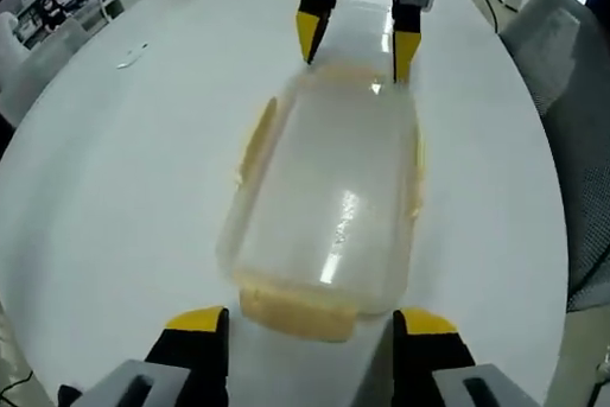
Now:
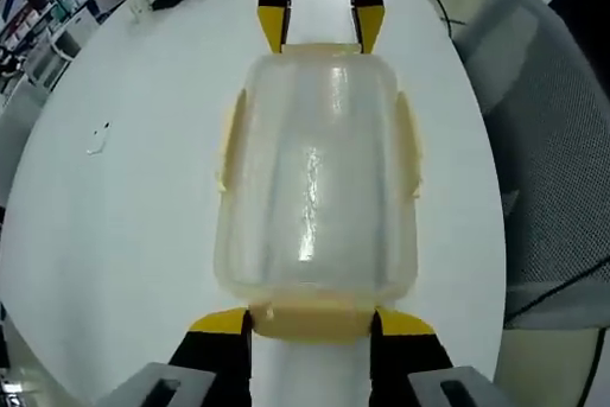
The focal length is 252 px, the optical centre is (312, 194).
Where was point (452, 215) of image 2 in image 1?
[511, 158]
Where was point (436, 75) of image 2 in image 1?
[484, 50]
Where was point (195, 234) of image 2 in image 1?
[206, 125]
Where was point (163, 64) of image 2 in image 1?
[216, 6]
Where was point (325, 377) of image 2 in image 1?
[339, 345]
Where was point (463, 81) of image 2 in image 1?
[509, 62]
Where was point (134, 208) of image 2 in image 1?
[147, 104]
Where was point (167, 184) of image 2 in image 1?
[192, 83]
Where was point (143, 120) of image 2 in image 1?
[183, 40]
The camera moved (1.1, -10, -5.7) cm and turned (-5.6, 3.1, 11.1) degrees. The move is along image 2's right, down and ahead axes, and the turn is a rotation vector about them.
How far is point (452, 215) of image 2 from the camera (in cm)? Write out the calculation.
Match in image 1: (511, 158)
Lens distortion: too large to triangulate
Depth ≈ 22.7 cm
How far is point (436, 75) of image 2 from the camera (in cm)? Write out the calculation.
Match in image 1: (484, 50)
Lens distortion: too large to triangulate
Depth ≈ 29.2 cm
